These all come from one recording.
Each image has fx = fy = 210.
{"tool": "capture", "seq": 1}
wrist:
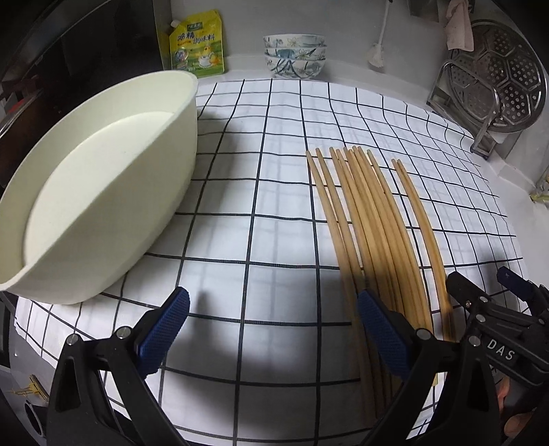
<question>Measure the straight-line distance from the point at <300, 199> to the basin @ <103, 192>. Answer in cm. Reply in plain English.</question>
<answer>Roughly 14.2 cm.</answer>
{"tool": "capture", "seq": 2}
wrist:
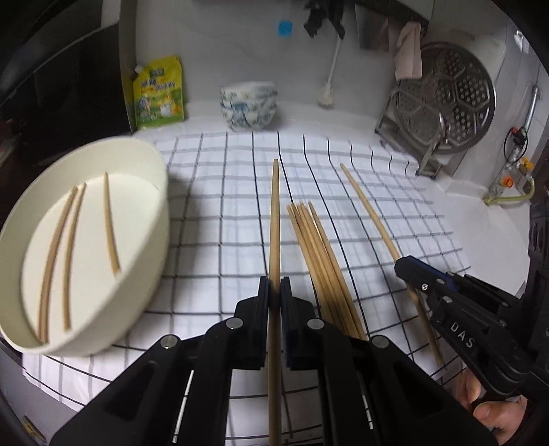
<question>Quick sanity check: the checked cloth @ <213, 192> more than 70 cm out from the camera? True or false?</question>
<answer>false</answer>
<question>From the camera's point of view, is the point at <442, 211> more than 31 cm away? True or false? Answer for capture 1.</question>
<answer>false</answer>
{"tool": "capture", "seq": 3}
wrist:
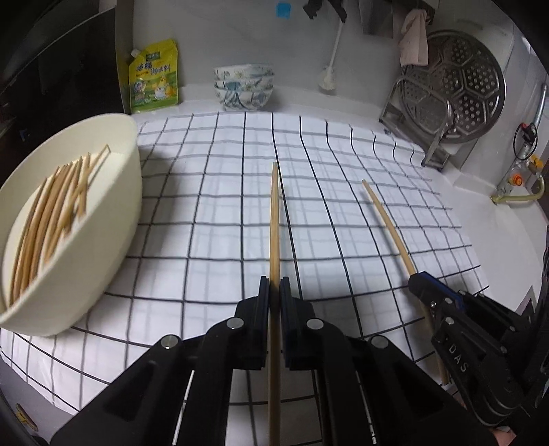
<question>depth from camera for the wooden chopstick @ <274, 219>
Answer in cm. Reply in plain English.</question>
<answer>17.2 cm, roughly.</answer>
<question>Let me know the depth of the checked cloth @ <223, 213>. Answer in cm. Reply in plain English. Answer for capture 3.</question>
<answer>It's 20.7 cm away.</answer>
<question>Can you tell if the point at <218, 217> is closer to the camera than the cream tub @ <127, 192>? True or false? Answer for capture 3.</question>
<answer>false</answer>
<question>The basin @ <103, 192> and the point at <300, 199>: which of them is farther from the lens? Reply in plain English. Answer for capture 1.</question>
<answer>It's the point at <300, 199>.</answer>
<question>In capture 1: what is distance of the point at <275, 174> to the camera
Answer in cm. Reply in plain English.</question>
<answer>About 18.6 cm.</answer>
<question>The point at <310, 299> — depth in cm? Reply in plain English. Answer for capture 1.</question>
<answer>I'd say 12.8 cm.</answer>
